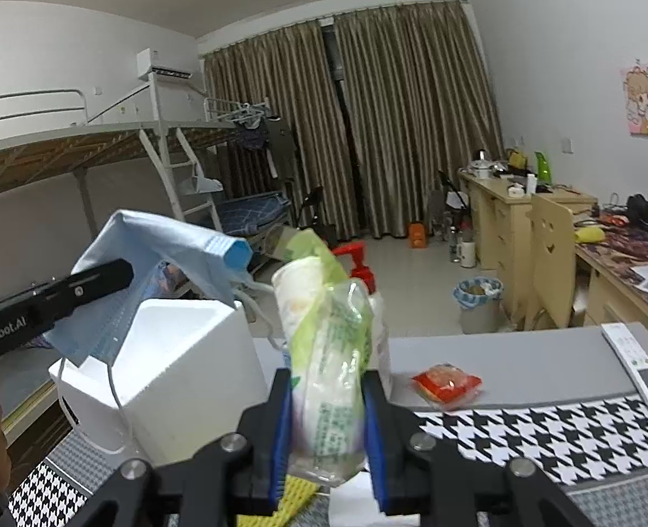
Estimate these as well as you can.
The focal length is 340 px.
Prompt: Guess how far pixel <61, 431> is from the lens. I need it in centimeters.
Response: Maybe 118.8 cm.

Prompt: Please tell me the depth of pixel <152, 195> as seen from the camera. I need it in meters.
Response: 2.974 m from the camera.

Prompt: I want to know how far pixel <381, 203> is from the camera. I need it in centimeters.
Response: Depth: 378.3 cm.

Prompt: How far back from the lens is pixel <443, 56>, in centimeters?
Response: Roughly 303.6 cm from the viewpoint.

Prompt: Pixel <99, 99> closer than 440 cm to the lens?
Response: yes

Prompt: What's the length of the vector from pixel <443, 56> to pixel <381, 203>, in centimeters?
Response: My estimate is 190.4 cm.

